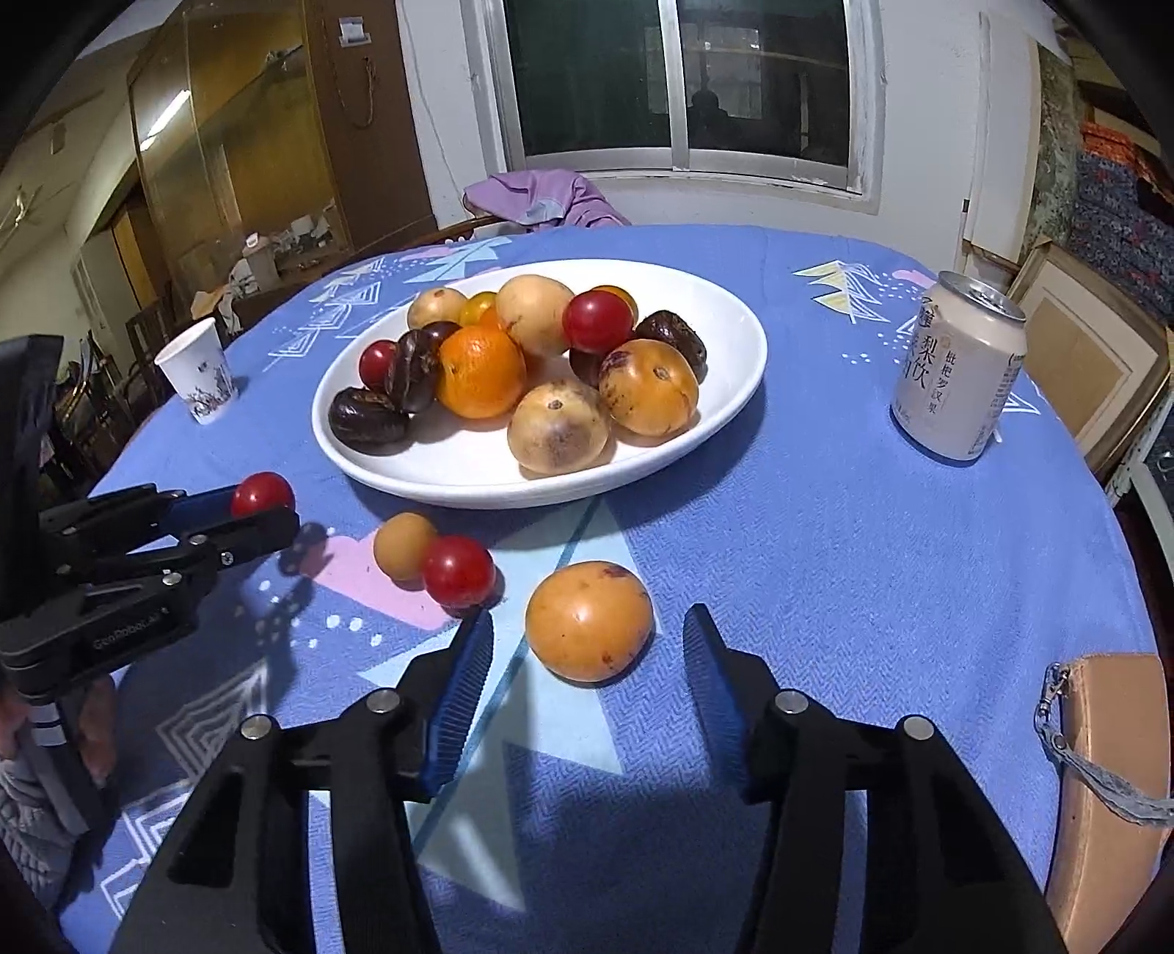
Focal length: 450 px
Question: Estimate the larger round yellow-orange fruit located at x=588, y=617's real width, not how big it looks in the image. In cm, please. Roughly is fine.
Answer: From the image, the width of the larger round yellow-orange fruit located at x=588, y=617 is estimated at 4 cm.

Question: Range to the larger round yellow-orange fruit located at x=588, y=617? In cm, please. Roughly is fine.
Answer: The larger round yellow-orange fruit located at x=588, y=617 is at a depth of 13 cm.

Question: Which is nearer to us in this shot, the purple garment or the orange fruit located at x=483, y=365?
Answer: In the depth comparison of the purple garment and the orange fruit located at x=483, y=365, the closer one is the orange fruit.

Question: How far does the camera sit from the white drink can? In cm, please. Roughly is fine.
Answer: The white drink can has a depth from the camera of 16 cm.

